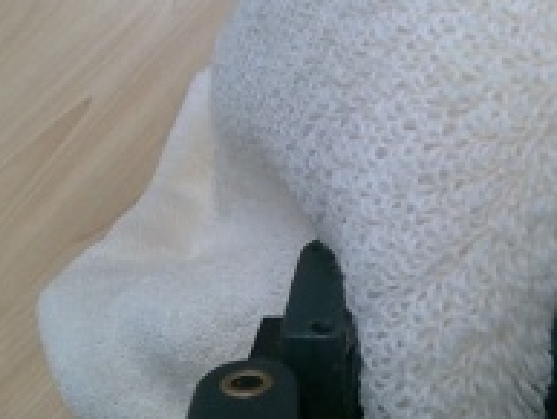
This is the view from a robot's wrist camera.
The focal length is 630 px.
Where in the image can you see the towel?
(474, 119)
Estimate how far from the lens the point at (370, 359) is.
around 7.7 cm
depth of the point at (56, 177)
around 30.5 cm
